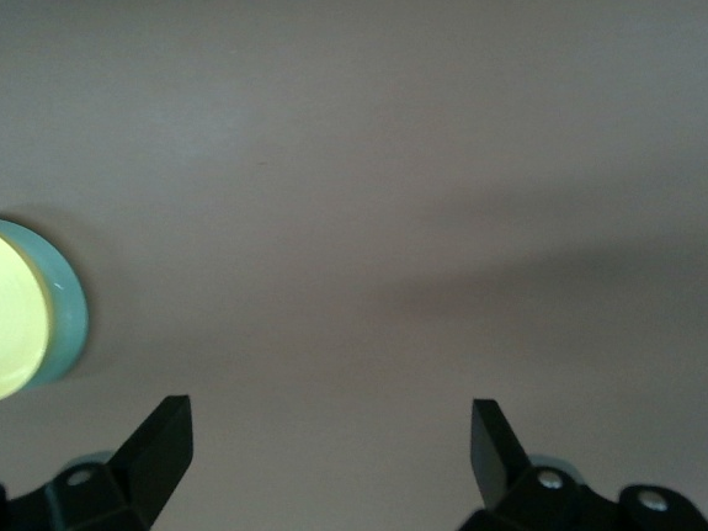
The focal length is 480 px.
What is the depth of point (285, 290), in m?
0.467
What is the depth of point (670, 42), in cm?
40.8
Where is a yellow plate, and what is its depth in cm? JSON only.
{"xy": [11, 314], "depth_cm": 44.0}
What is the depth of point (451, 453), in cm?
48.9
